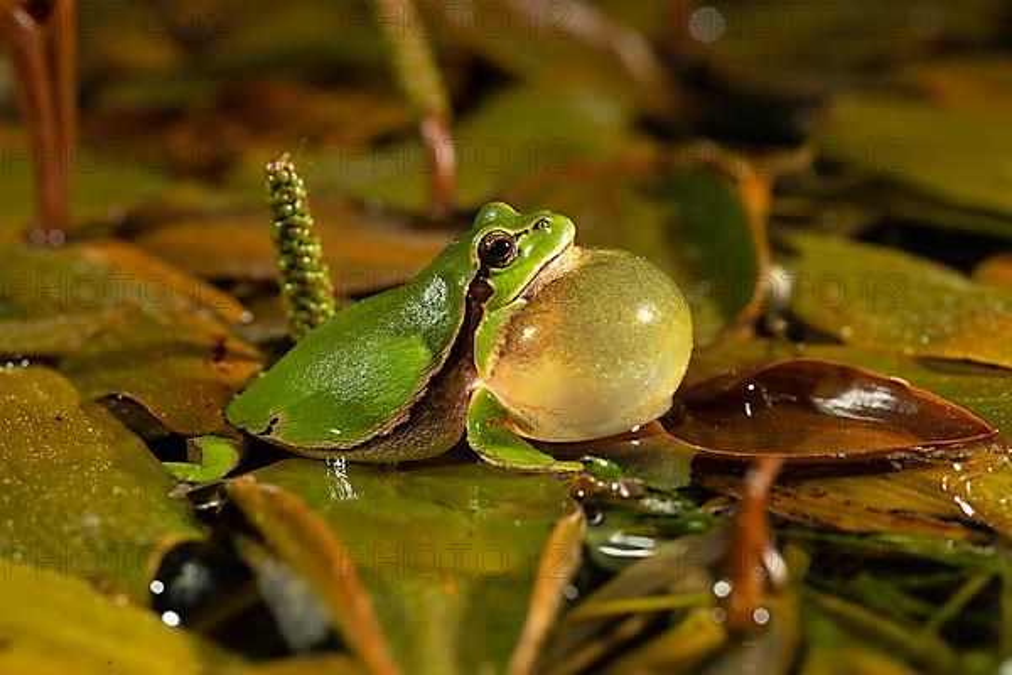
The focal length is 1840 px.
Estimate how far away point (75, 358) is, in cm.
20.9
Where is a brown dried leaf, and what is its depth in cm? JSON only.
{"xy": [817, 415], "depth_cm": 19.0}
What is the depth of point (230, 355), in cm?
21.2
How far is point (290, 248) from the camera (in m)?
0.195
